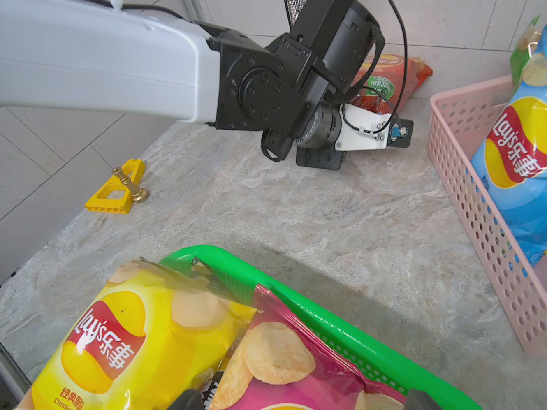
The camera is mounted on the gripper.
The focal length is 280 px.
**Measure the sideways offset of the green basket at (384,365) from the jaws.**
right 2.5 inches

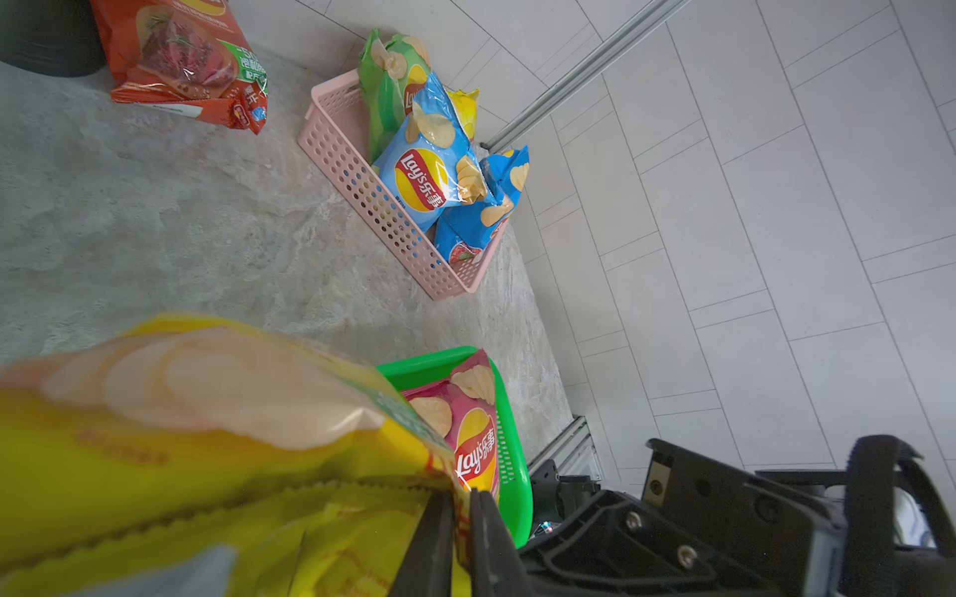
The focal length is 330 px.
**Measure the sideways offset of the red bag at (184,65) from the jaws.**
left 10.4 inches

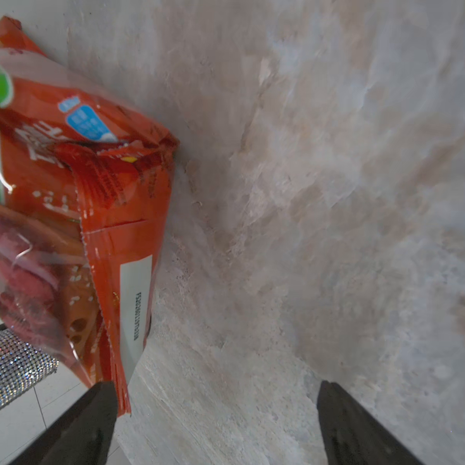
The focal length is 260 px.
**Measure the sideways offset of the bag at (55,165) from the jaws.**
left 2.1 inches

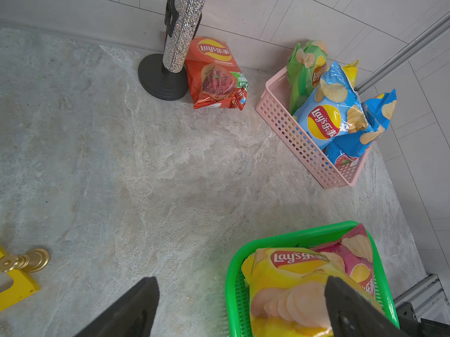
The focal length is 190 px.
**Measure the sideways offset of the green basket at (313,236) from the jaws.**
right 5.5 inches

